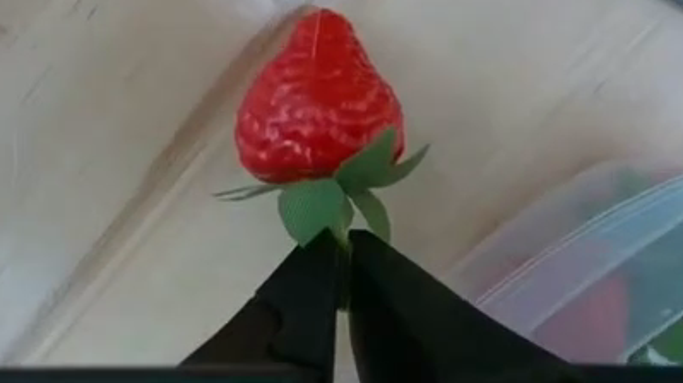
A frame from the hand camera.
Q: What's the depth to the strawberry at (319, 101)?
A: I'd estimate 4.3 inches.
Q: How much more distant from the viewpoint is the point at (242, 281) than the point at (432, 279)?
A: Around 2.1 inches deeper.
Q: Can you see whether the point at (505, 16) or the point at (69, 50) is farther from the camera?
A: The farther one is the point at (505, 16).
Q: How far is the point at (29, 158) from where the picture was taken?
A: About 4.3 inches from the camera.
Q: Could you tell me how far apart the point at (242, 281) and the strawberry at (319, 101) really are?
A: About 2.1 inches apart.
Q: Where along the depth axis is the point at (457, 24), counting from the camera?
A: Around 5.0 inches.
